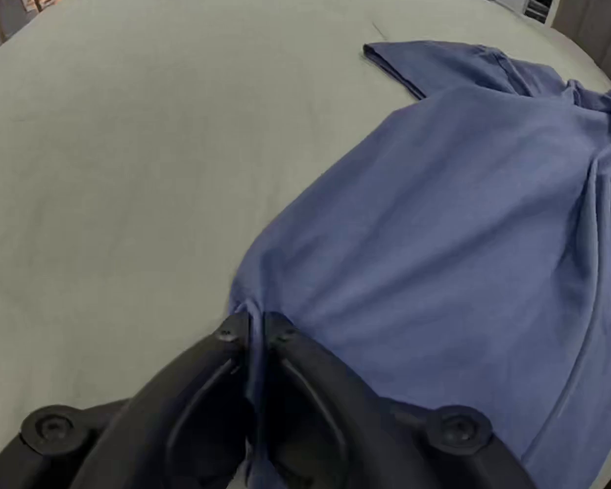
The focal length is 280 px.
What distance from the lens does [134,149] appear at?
14.6 cm

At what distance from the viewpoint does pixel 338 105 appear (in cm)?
18.1

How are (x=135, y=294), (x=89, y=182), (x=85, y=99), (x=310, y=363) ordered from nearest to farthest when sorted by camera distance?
1. (x=310, y=363)
2. (x=135, y=294)
3. (x=89, y=182)
4. (x=85, y=99)

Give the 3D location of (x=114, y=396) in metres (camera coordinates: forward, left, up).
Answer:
(0.090, 0.076, -0.069)

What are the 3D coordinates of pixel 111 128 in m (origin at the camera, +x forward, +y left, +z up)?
(0.154, 0.139, 0.080)

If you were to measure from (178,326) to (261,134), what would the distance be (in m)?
0.120

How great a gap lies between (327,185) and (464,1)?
77.9cm

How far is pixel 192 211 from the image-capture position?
0.433 ft

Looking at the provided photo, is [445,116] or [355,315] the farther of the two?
[445,116]

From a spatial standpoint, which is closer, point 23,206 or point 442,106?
point 23,206

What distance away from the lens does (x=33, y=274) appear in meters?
0.102

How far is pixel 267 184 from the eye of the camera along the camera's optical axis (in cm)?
14.4

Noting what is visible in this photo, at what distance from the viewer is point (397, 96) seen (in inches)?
7.64

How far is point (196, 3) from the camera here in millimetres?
282

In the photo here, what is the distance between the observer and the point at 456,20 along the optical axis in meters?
0.340

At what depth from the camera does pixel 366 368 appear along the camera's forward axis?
0.395ft

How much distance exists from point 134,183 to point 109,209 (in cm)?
2.2

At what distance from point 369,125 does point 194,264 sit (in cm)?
14.0

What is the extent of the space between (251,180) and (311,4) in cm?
32.9

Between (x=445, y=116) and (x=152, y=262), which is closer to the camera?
(x=152, y=262)

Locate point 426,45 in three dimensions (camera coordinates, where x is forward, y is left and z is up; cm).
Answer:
(23.4, -14.2, 20.4)

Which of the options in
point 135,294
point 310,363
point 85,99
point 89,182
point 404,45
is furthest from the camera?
point 404,45

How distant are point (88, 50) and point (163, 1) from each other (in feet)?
0.607
